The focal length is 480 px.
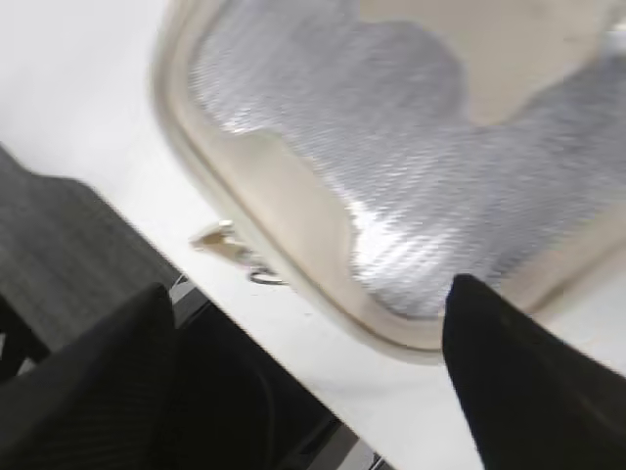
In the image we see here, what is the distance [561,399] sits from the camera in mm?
71

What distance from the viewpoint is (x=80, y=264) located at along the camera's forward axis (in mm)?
1093

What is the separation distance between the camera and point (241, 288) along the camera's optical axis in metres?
0.308

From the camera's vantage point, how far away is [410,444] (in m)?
0.275

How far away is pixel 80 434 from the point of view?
0.247 feet

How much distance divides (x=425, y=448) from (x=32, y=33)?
0.393m

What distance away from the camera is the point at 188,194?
320 mm

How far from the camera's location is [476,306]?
3.96 inches

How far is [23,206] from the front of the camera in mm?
1144

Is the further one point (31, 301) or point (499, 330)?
point (31, 301)

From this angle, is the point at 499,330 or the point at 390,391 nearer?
the point at 499,330

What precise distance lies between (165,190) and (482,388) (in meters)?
0.270

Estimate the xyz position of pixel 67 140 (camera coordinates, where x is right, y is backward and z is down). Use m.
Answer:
(-0.181, -0.354, -0.056)

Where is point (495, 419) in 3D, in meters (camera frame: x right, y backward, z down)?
(0.035, -0.094, 0.039)

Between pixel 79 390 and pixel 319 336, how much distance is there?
0.733 feet

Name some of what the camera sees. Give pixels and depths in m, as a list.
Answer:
- blurred sliders [230, 250]: 0.308 m

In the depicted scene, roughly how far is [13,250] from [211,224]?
3.509 ft

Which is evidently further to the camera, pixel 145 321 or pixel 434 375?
pixel 434 375
